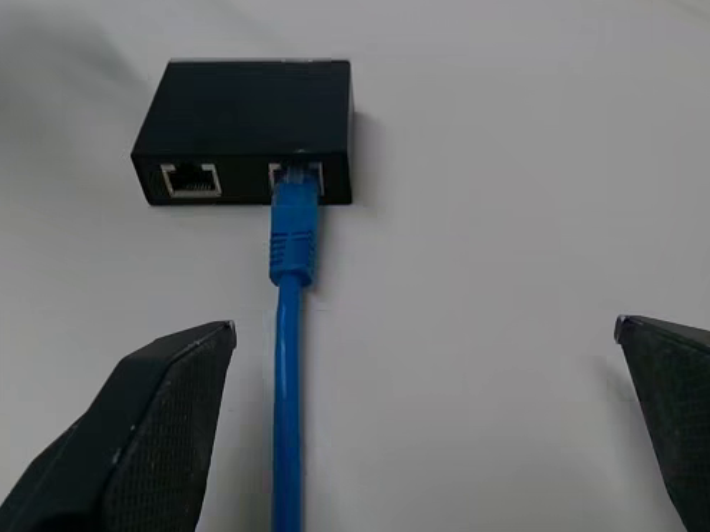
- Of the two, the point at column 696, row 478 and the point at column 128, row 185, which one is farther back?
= point at column 128, row 185
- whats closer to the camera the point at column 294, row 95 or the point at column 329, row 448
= point at column 329, row 448
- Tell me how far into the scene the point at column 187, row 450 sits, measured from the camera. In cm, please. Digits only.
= 7.7
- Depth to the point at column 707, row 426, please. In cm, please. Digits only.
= 7.2
